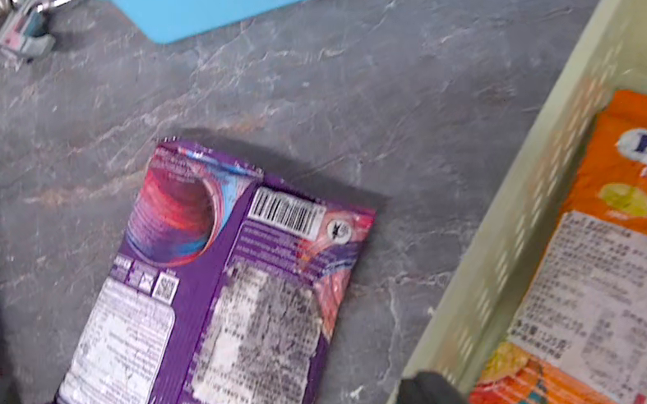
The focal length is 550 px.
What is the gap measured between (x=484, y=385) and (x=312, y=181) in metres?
0.122

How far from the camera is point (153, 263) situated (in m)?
0.287

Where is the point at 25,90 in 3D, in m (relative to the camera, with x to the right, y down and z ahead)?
(-0.229, -0.078, 0.383)

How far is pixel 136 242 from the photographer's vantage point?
0.970ft

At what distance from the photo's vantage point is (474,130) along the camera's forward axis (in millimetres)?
301

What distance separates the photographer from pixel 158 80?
35.7 cm

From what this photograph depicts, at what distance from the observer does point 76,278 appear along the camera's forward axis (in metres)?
0.325

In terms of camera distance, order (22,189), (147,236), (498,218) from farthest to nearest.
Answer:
(22,189) → (147,236) → (498,218)

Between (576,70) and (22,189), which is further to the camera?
(22,189)

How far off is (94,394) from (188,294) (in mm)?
69

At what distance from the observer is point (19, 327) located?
1.059 feet

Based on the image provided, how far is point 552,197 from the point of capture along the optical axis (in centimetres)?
27.1

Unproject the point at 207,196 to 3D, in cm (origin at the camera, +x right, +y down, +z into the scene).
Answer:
(-6.3, -0.3, 29.4)

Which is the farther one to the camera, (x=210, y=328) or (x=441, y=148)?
(x=441, y=148)

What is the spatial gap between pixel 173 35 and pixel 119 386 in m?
0.205

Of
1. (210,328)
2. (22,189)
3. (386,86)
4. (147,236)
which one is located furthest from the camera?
(22,189)

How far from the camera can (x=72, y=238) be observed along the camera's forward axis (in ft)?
1.094

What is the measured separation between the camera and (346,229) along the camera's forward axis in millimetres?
282

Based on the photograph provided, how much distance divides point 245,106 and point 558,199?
16.9cm

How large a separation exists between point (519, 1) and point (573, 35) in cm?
3.3

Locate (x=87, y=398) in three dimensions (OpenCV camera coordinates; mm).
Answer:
(-122, 94, 281)

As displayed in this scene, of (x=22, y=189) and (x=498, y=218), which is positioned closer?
(x=498, y=218)

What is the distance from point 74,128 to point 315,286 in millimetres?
207
